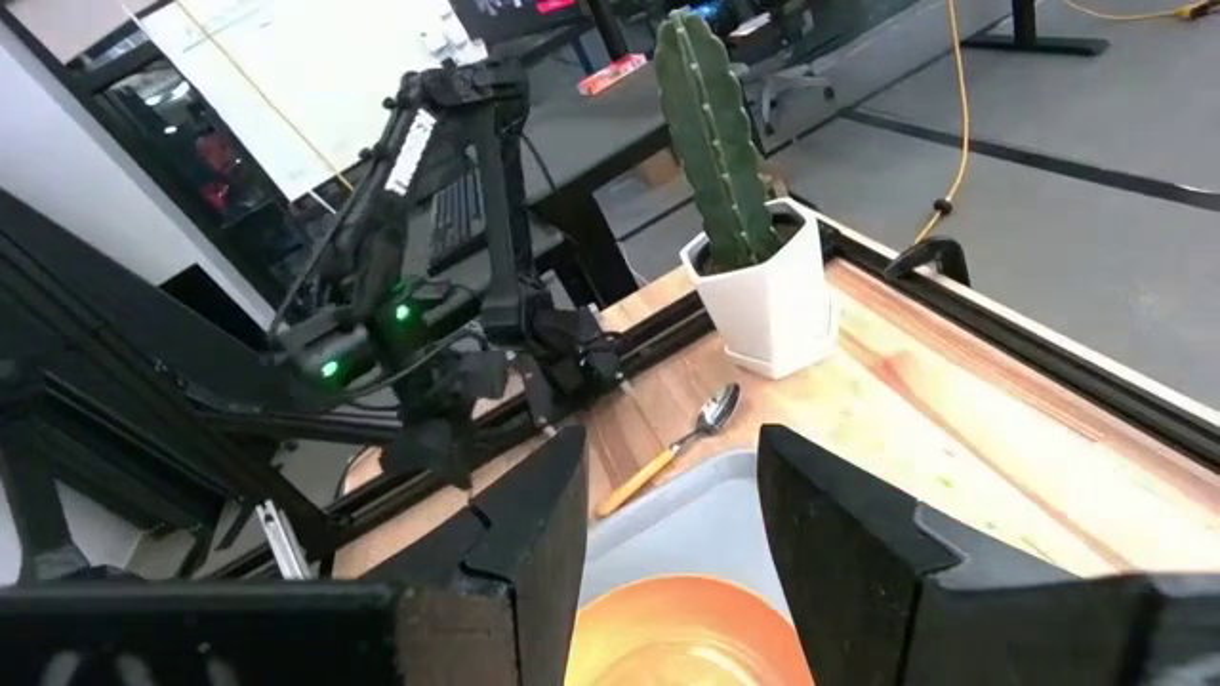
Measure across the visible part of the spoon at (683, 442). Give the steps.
Real span: about 18.9 cm
Endpoints: (608, 515), (739, 390)
Span in pixels = sqrt((739 - 608)^2 + (515 - 390)^2) = 181 px
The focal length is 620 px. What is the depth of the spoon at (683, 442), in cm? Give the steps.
Depth = focal length * real span / span in pixels = 620 * 18.9 / 181 = 64.7 cm
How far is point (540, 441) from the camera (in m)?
0.75
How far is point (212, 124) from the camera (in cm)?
307.1
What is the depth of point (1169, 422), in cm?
42.8
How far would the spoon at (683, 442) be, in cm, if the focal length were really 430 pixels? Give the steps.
Depth = focal length * real span / span in pixels = 430 * 18.9 / 181 = 44.9 cm
